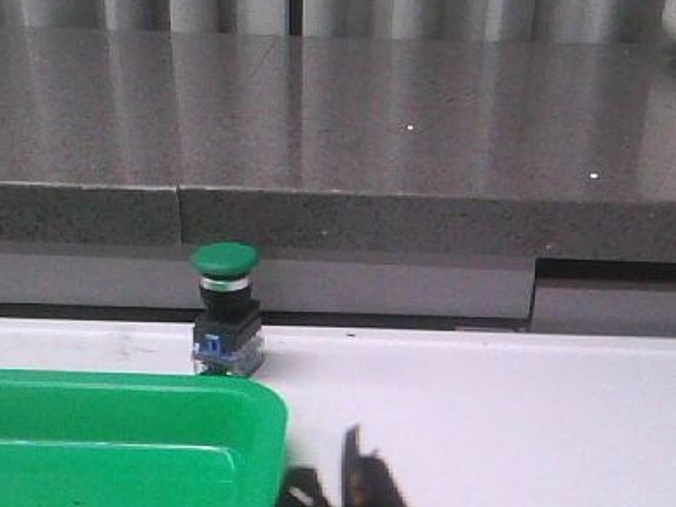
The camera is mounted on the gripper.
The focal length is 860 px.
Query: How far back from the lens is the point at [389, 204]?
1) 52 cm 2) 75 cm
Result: 1)
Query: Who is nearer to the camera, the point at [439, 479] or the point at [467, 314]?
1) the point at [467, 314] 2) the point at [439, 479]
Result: 2)
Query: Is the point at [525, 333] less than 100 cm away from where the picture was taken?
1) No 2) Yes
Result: 2)
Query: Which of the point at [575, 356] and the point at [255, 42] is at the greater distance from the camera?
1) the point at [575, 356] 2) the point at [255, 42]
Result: 2)
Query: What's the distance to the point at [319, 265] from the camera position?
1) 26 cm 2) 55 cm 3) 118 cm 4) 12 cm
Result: 2)
